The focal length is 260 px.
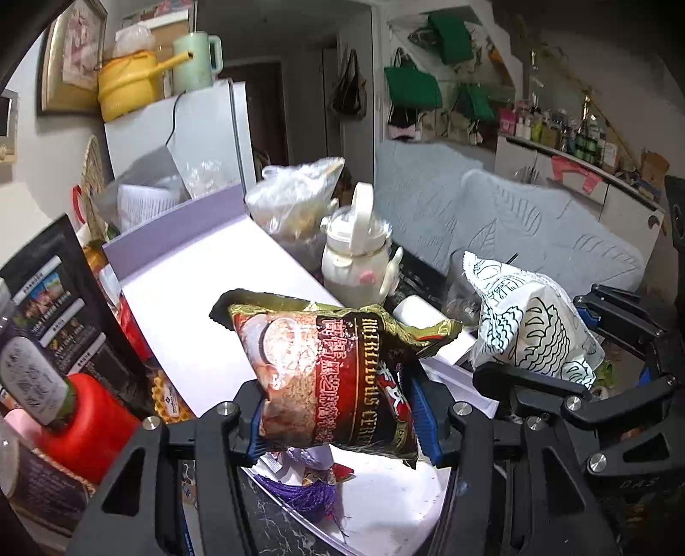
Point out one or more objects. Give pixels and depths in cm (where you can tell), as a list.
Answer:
- dark printed box (56, 294)
- open lilac box (206, 294): 28.8 cm

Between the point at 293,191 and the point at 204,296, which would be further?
the point at 293,191

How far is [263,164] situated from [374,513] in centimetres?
109.2

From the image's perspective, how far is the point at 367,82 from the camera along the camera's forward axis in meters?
1.526

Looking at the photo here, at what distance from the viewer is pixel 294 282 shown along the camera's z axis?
0.340 meters

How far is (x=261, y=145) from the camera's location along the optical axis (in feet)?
10.344

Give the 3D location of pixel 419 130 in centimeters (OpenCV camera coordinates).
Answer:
(58.3, -119.3, 164.7)

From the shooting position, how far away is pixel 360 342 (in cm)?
7.8

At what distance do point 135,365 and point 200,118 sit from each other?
782 millimetres

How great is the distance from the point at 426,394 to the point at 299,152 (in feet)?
12.342

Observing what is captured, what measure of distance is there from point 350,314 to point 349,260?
25.1 centimetres

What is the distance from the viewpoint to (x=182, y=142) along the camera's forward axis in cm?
64.0

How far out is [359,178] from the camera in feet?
7.216

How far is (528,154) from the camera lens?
3.614 feet

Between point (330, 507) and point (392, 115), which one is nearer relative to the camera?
point (330, 507)

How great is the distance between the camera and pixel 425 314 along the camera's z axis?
0.370 m

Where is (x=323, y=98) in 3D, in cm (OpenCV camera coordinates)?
(-19.9, -216.1, 239.8)

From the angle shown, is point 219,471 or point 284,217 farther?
point 284,217
